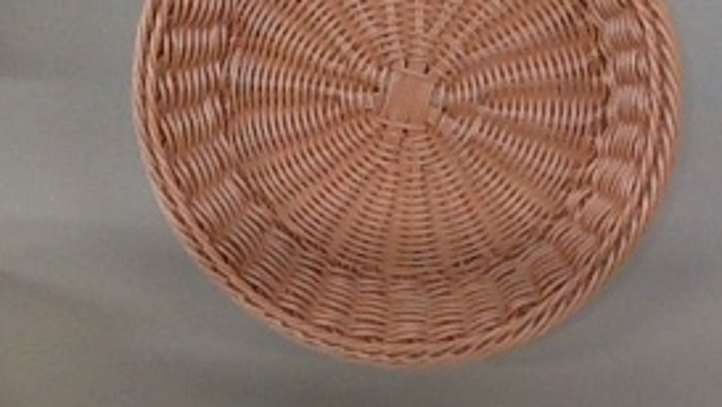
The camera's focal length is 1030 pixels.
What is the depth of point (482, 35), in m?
0.576
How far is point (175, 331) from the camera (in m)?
0.642
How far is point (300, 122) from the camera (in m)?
0.593
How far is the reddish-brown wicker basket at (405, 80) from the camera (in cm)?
54.7
